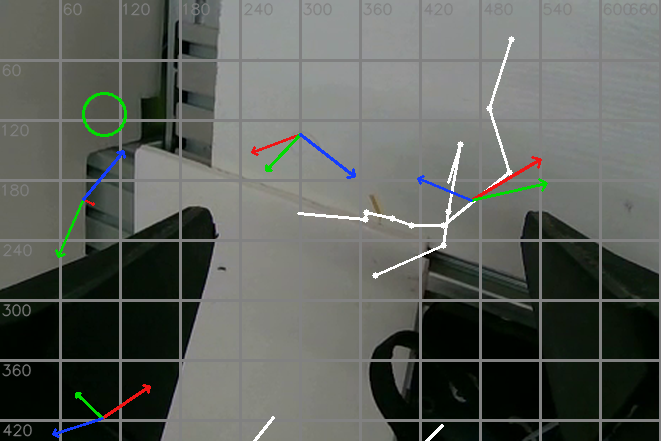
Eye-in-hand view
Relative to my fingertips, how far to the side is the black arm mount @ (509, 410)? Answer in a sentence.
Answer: The left/right displacement of the black arm mount @ (509, 410) relative to the tool tip is 6.4 centimetres to the right.
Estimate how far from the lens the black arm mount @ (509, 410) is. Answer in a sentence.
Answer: The black arm mount @ (509, 410) appears at a camera distance of 25.9 centimetres.
